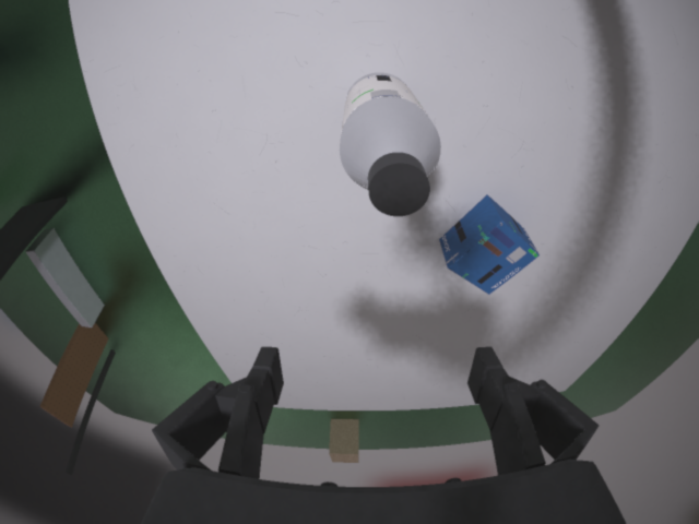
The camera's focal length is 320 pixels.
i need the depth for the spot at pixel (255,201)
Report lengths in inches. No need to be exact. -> 13 inches, roughly.
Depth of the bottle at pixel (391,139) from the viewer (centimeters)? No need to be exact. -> The depth is 16 centimeters.
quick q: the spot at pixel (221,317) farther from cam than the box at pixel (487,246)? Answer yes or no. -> Yes.
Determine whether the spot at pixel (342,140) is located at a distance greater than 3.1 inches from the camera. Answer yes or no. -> Yes.
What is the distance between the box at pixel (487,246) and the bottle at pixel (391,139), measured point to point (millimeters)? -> About 202 millimeters apart.
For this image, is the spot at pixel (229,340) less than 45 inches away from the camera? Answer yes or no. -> Yes.
